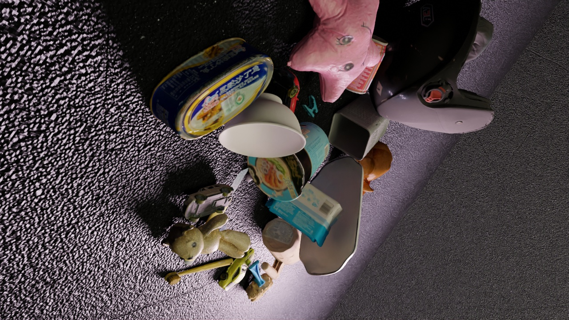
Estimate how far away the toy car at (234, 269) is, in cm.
87.5
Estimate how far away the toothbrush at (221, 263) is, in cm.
75.9
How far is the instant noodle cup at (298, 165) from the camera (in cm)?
68.7
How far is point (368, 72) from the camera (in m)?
0.68
